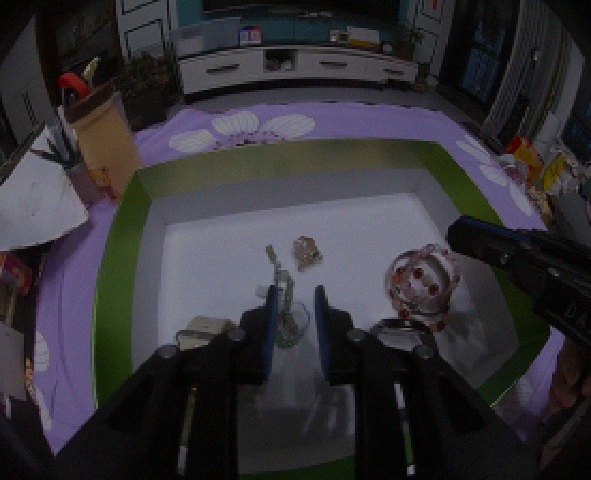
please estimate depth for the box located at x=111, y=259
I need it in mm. 101
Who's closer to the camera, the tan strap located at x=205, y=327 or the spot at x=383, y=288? tan strap located at x=205, y=327
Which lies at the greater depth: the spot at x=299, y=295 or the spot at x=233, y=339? spot at x=299, y=295
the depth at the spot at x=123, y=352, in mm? 89
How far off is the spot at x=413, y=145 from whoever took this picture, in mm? 177
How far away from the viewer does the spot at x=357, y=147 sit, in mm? 170
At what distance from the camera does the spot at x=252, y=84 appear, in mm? 1400
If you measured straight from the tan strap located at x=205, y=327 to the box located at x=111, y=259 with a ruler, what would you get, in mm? 71
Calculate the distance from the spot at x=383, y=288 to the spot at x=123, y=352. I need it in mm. 190
